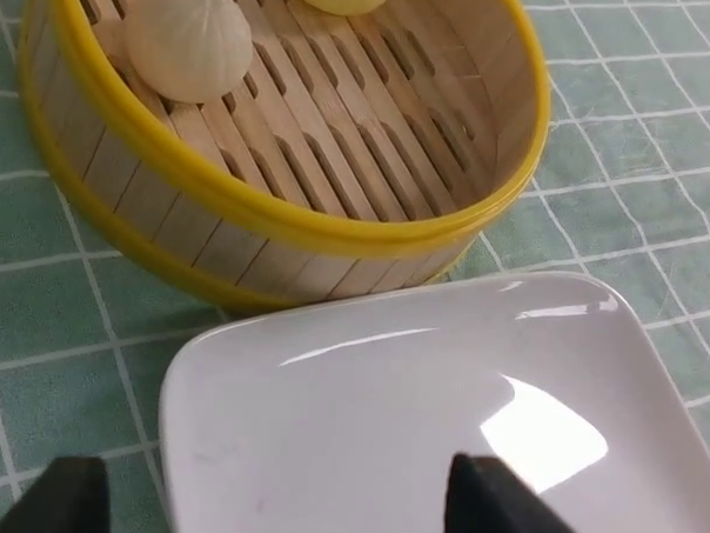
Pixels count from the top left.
Measured from the camera, the point at 73,190 is 40.6cm away.
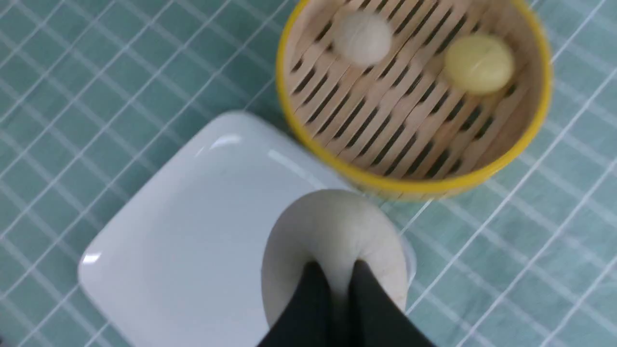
Measured from the camera, the point at 397,87 is 39.1cm away.
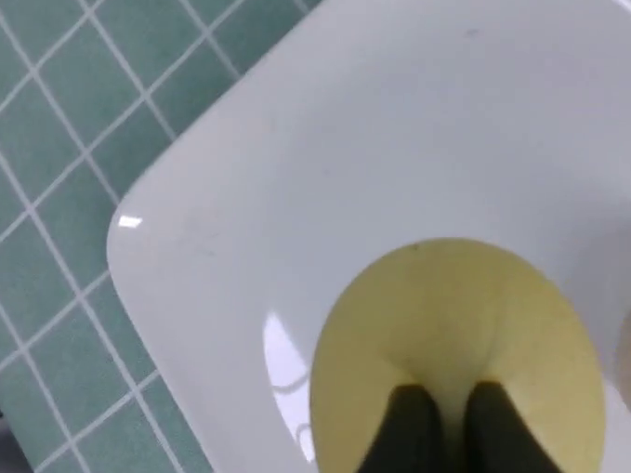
Measured from the camera, the point at 389,472 is 8.9cm away.
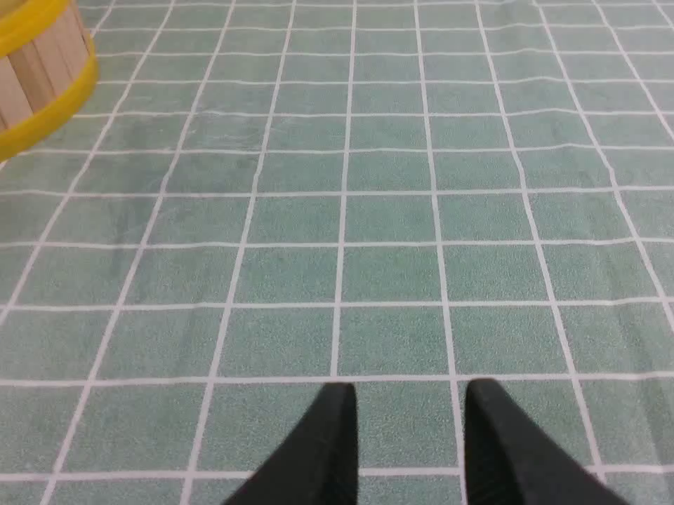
Measured from the camera, the point at 15,95 is 36.4cm away.
